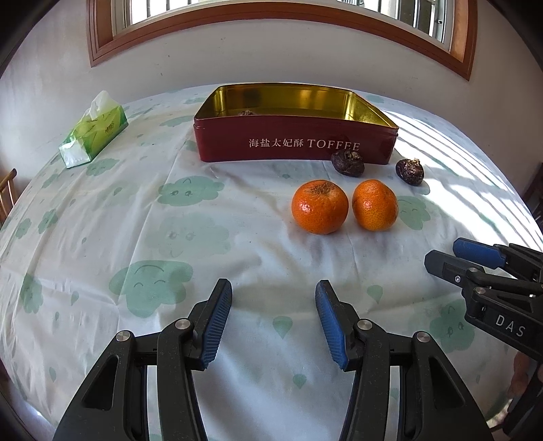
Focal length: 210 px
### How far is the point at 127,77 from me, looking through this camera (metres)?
0.479

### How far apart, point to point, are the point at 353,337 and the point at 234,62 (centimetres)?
74.1

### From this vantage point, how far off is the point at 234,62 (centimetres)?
50.6

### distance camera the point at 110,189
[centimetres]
19.0

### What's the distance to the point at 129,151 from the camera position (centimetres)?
24.5

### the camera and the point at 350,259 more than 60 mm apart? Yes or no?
Yes

